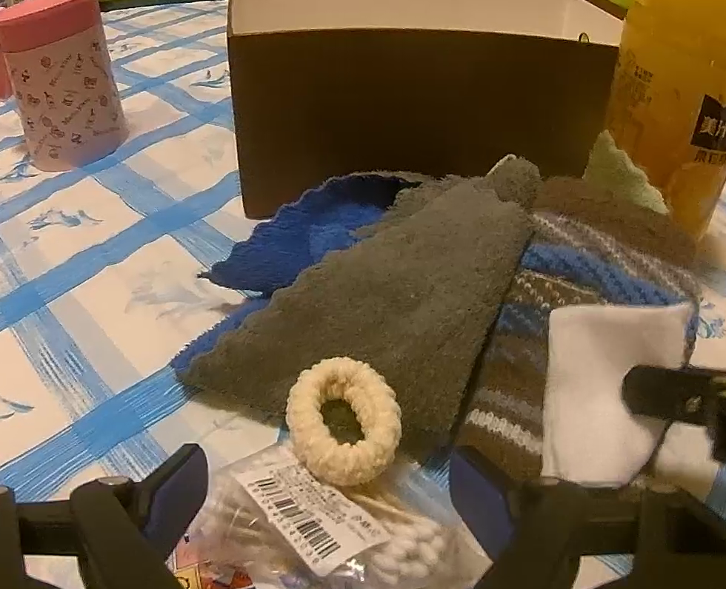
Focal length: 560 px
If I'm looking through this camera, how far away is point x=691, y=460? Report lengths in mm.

220 mm from the camera.

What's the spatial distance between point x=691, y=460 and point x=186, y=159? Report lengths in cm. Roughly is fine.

I'd say 38 cm.

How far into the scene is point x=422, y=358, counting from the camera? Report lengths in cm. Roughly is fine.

Estimated at 21 cm.

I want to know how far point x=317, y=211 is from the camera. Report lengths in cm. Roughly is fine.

27 cm or so.

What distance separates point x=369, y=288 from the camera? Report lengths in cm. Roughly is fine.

23 cm, roughly.

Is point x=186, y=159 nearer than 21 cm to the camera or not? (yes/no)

No.

